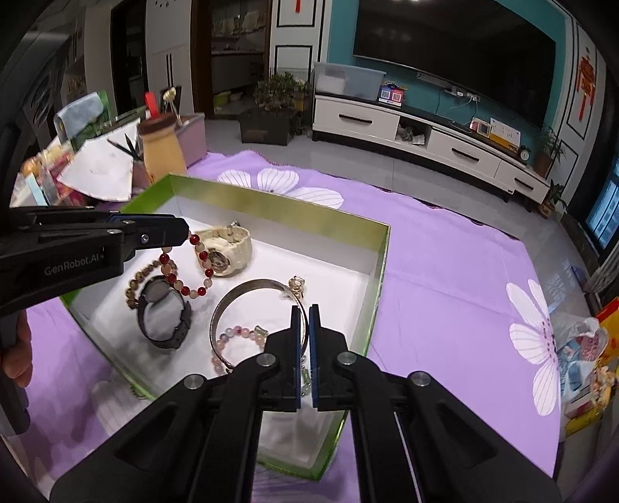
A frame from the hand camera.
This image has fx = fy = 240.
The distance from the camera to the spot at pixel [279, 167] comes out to 16.6 in.
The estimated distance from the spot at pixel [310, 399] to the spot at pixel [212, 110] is 117.3 in.
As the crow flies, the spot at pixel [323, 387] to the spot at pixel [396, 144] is 68.5 in.
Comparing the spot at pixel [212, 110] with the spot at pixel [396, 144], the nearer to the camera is the spot at pixel [396, 144].
